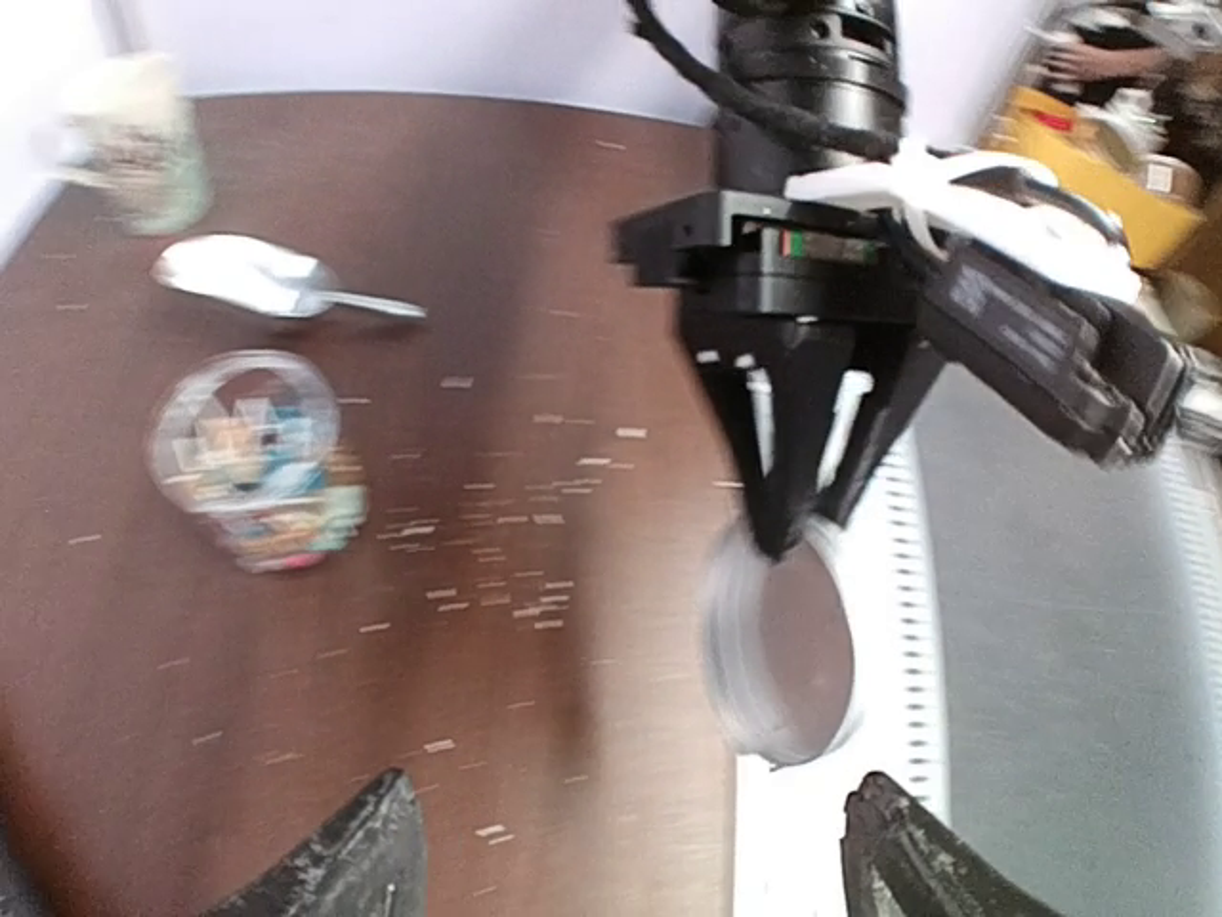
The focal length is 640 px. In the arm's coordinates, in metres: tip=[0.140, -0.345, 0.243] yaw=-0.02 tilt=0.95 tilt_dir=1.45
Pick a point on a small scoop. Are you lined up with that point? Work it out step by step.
Small scoop: at (256, 276)
Where the gripper would land if lowered straight down: (567, 811)
Offset right in the picture ≈ -0.228 m
Offset up in the picture ≈ 0.296 m
Picture right, in the arm's axes = (cos(yaw), sin(yaw)) = (cos(-0.02), sin(-0.02)) = (1.000, -0.020)
Picture up, in the arm's axes = (-sin(yaw), cos(yaw)) = (0.020, 1.000)
Move = offset right · picture right + offset up · picture up = -0.228 · (1.000, -0.020) + 0.296 · (0.020, 1.000) = (-0.222, 0.301) m
Goal = tip + move = (0.140, -0.345) + (-0.222, 0.301) = (-0.082, -0.044) m
Distance to move = √((-0.222)² + 0.301²) = 0.374 m
Lined up (within 0.02 m)? 0.374 ≥ 0.02, so no
